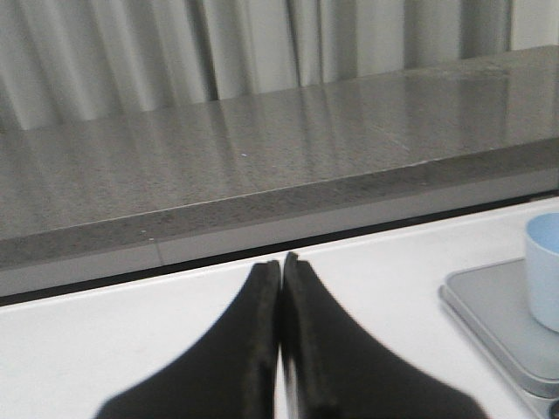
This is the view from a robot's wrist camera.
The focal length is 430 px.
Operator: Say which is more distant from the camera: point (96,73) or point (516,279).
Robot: point (96,73)
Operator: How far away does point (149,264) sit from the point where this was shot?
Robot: about 57.7 cm
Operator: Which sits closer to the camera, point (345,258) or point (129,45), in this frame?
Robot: point (345,258)
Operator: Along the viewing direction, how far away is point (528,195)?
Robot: about 64.3 cm
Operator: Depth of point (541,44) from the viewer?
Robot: about 119.6 cm
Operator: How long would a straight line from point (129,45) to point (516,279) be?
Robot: about 92.6 cm
